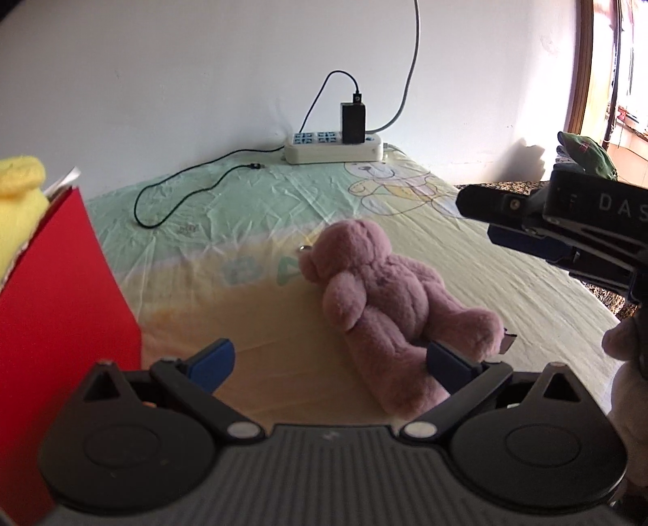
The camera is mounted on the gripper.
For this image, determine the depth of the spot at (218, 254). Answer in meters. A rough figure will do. 0.29 m.
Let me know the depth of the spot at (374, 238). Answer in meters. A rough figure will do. 0.22 m.
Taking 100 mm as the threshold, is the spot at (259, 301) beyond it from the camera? Yes.
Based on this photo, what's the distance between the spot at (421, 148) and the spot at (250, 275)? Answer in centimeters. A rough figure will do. 61 cm.
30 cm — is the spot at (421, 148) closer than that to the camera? No.
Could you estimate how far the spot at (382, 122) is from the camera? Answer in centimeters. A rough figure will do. 62 cm.
